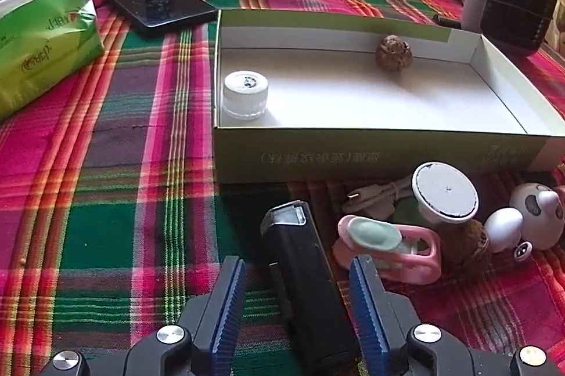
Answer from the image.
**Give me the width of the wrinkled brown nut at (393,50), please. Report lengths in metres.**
Around 0.029 metres

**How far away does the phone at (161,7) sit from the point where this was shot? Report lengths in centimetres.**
Around 30.5 centimetres

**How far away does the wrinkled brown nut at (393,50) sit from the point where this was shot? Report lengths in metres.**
Around 0.259 metres

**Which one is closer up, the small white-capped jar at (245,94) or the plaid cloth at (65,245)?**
The plaid cloth

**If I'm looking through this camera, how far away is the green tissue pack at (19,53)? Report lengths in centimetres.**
Around 18.8 centimetres

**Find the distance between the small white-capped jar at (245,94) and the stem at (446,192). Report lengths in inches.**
Around 4.7 inches

